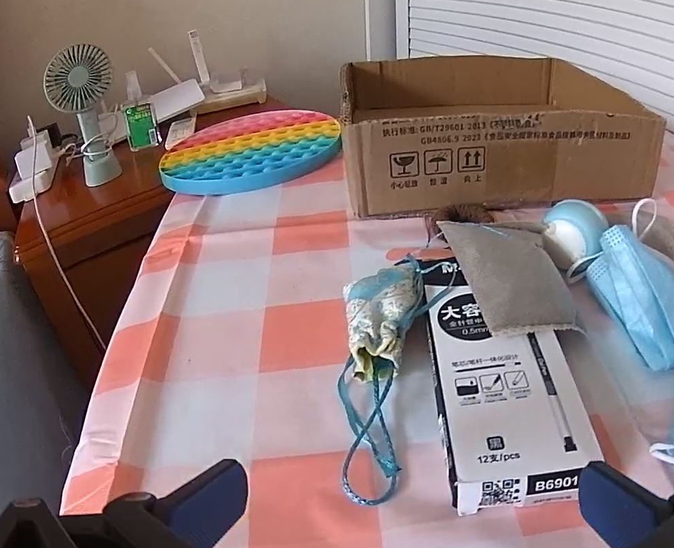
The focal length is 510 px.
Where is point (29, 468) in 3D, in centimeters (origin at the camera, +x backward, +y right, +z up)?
(-41.5, -31.7, -17.7)

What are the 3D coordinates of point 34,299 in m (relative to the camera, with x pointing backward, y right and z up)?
(-0.646, -0.442, -0.021)

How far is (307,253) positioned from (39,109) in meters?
0.82

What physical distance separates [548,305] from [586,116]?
0.18 metres

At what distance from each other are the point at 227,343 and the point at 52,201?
1.821ft

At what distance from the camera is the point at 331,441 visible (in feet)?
0.74

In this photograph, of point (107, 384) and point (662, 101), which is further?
point (662, 101)

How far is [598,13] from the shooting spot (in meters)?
0.60

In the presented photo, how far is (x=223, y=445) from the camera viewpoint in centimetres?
23.1

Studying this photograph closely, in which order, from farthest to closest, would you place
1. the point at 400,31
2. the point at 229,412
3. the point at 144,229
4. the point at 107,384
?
1. the point at 400,31
2. the point at 144,229
3. the point at 107,384
4. the point at 229,412

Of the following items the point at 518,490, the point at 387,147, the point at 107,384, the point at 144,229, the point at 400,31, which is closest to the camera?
the point at 518,490

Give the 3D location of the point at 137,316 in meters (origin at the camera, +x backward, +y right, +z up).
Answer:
(-0.328, -0.136, -0.025)

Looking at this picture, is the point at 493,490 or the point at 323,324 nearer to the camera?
the point at 493,490

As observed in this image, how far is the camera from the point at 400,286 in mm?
272

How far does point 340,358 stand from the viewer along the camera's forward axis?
27.1 centimetres

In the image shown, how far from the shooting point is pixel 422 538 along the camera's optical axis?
17.9 centimetres

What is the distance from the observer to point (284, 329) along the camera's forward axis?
0.976ft

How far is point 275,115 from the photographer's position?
1.940 ft

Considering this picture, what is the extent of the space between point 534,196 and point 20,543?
385 mm

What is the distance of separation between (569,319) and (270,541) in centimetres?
18.3

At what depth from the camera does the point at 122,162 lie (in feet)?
2.47

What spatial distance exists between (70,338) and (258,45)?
2.278 feet

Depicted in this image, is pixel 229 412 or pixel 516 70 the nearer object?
pixel 229 412
